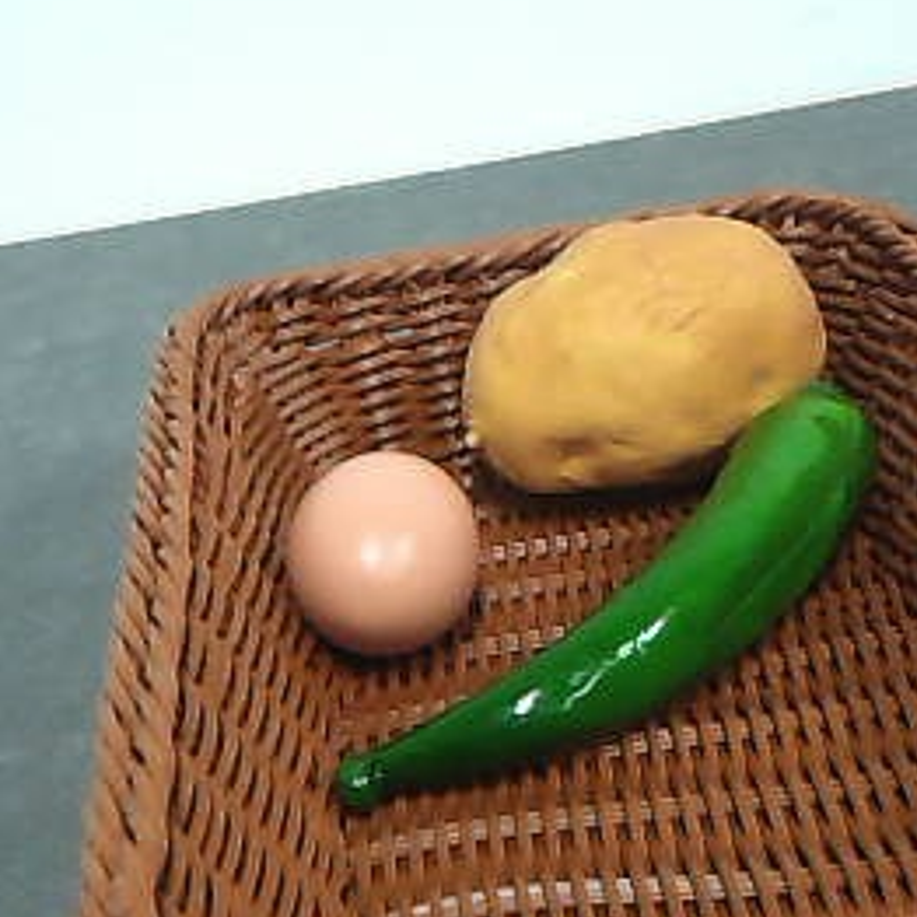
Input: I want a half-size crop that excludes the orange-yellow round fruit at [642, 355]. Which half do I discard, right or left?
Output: right
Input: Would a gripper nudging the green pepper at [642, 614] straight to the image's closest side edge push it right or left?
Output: right
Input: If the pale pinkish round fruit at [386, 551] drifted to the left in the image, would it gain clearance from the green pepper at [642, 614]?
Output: yes
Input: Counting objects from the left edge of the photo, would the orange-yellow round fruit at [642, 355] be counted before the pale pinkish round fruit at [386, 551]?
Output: no
